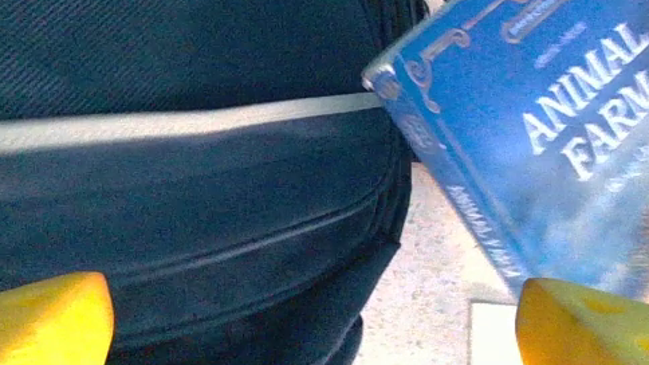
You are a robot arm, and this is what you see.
the book seen at x=563, y=97 left/right from fingers = 8.8 centimeters to the right
the book seen at x=563, y=97 distance along gripper axis = 9.9 centimeters
